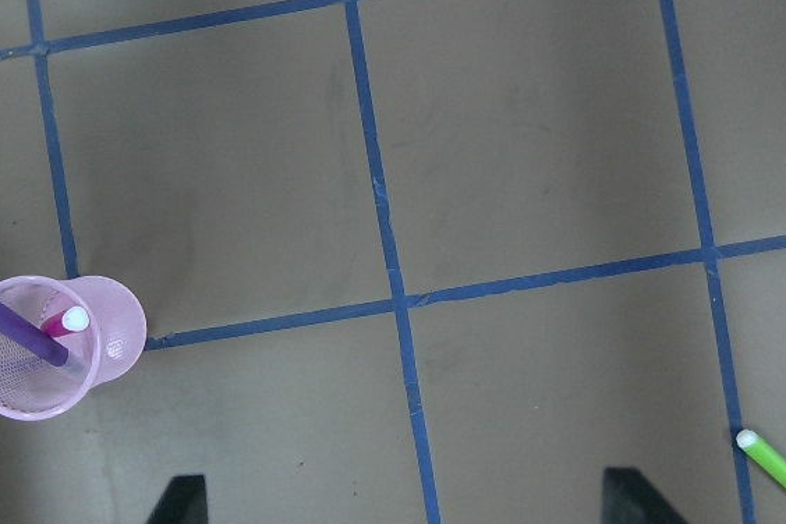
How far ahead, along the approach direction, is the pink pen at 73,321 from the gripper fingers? ~224 mm
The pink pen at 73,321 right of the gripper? No
